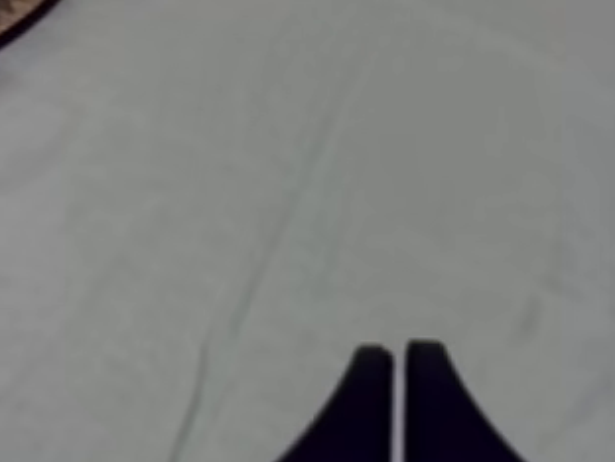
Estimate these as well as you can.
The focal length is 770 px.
point (x=101, y=109) distance from lens: 0.37 m.
sensor-to-point (x=432, y=330) distance: 0.31 m.
measured depth of point (x=345, y=145): 0.37 m.
distance from point (x=493, y=154) to point (x=60, y=121): 0.22 m.
point (x=493, y=154) distance to camera: 0.39 m.
distance camera to point (x=200, y=449): 0.26 m.
